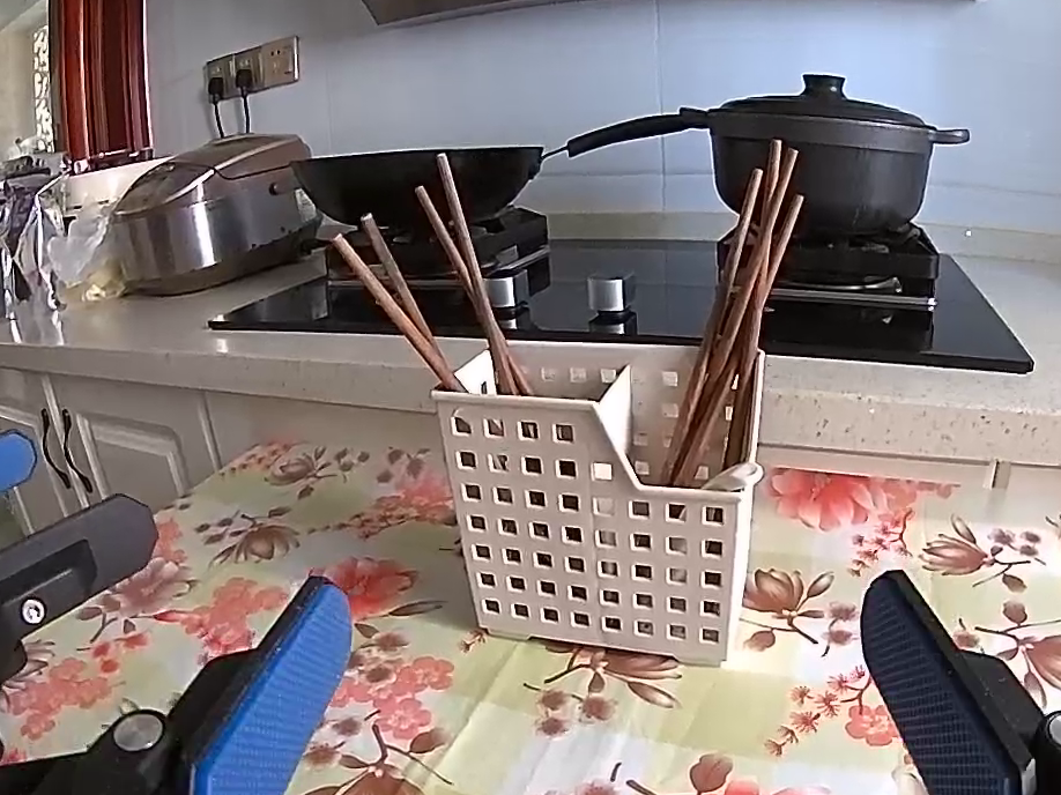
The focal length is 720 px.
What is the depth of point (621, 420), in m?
0.374
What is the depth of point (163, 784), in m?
0.064
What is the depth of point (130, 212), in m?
0.865
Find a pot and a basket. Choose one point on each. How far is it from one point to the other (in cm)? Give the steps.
Pot: at (861, 178), depth ≈ 59.3 cm
Basket: at (591, 554), depth ≈ 34.1 cm
Difference in the image plane ≈ 36.2 cm
Depth difference = 59.3 - 34.1 = 25.2 cm
Straight-line distance = √(difference in the image plane² + depth difference²) = √(36.2² + 25.2²) = 44.1 cm
